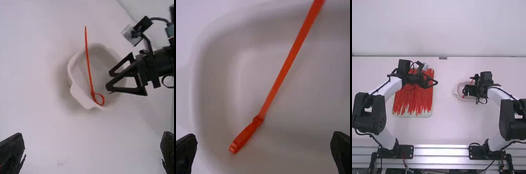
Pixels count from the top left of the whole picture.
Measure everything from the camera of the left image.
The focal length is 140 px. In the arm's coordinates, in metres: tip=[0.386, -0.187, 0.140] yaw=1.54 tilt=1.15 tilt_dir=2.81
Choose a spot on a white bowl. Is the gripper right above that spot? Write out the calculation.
White bowl: at (73, 85)
Going straight down, the gripper lands at: (29, 164)
Gap right in the picture ~ 0.040 m
Gap up in the picture ~ 0.137 m
Picture right, in the arm's axes = (cos(yaw), sin(yaw)) = (cos(1.54), sin(1.54)) = (0.031, 1.000)
Picture up, in the arm's axes = (-sin(yaw), cos(yaw)) = (-1.000, 0.031)
Move = gap right * picture right + gap up * picture up = 0.040 * (0.031, 1.000) + 0.137 * (-1.000, 0.031) = (-0.136, 0.044) m
New position = tip + move = (0.386, -0.187) + (-0.136, 0.044) = (0.250, -0.143) m
Length of the move = sqrt((-0.136)**2 + 0.044**2) = 0.143 m
Lined up (within 0.02 m)? 0.143 >= 0.02, so no
